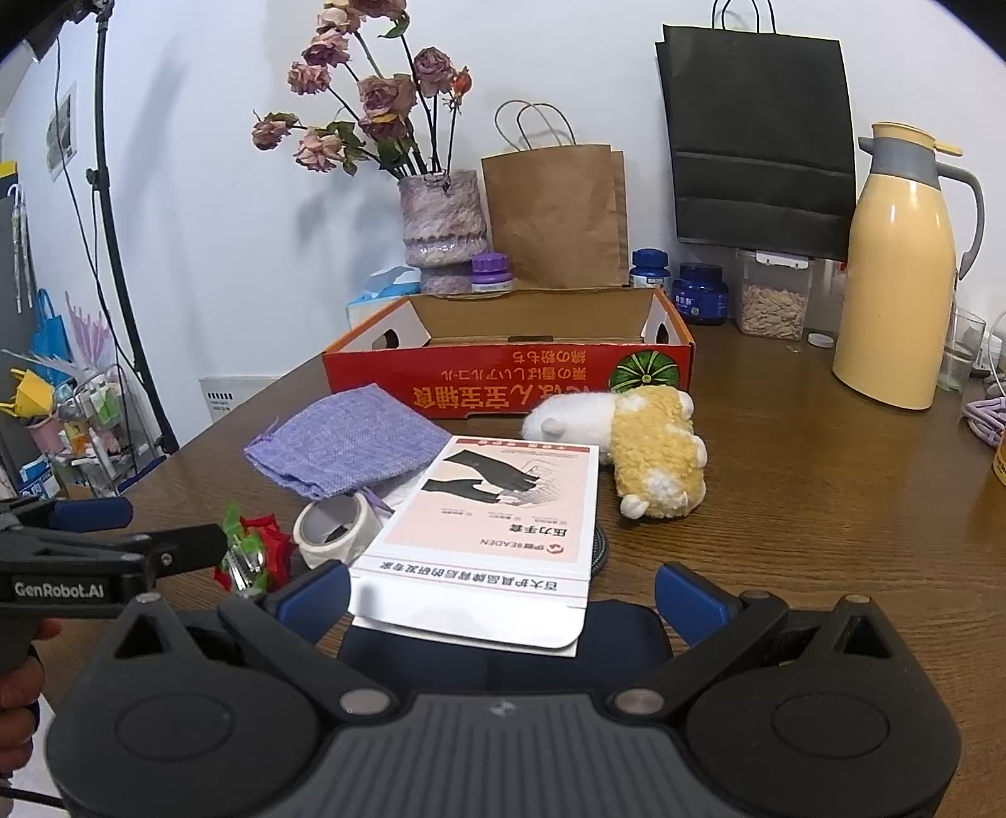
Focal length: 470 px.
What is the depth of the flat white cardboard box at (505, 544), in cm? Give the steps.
Physical size ≈ 9.5 cm
Edge pixels: (379, 532), (590, 553)
Size in the image = √((590 − 379)² + (553 − 532)²) = 212 px
Distance from the camera = focal length × physical size / size in the image = 470 × 9.5 / 212 = 21.1 cm
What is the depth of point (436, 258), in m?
0.66
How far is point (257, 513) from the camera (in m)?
0.32
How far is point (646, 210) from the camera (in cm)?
63.5
